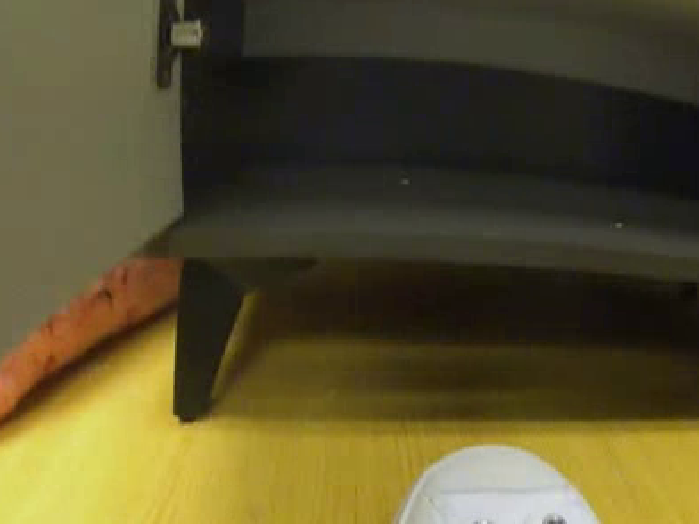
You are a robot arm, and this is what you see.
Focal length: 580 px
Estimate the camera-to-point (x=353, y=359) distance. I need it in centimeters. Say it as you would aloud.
Thirty-nine centimetres
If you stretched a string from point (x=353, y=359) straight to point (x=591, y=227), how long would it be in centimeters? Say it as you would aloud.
Nineteen centimetres
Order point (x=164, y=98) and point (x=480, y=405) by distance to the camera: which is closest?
Point (x=164, y=98)
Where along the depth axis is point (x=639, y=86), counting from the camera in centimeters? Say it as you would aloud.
Forty-nine centimetres
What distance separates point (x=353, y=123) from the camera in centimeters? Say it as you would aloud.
Fifty-one centimetres
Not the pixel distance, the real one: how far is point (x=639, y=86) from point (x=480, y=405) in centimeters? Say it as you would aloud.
Forty centimetres
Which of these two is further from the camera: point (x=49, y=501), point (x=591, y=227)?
Point (x=591, y=227)
